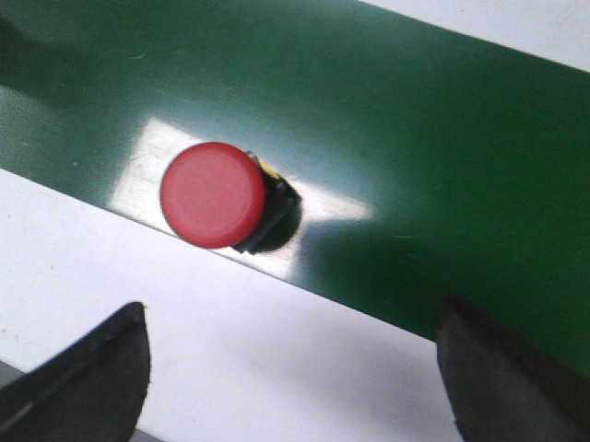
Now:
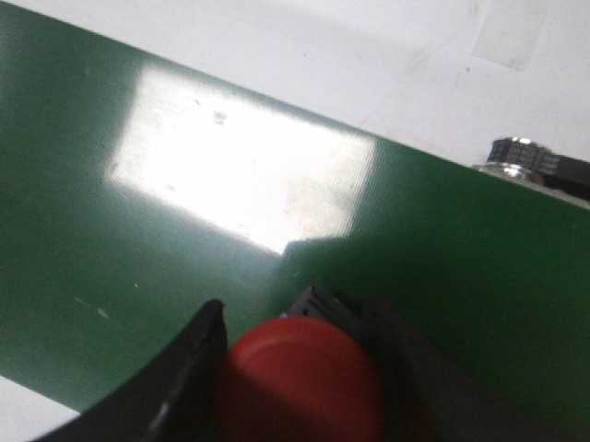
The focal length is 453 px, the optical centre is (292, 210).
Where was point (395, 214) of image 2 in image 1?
out of view
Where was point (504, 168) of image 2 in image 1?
out of view
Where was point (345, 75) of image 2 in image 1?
[502, 26]
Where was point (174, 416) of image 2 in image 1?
on the gripper
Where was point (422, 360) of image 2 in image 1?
on the gripper
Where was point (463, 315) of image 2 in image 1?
out of view
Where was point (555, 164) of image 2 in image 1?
out of view
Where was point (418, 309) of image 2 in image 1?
out of view
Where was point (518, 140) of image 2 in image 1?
out of view
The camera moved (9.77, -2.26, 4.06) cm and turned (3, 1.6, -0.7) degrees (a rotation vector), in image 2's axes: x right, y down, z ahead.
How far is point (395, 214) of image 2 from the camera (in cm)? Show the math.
In image 1: out of view, so can't triangulate
Depth ~ 18.1 cm
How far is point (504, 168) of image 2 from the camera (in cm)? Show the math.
In image 1: out of view, so can't triangulate
Depth ~ 20.9 cm
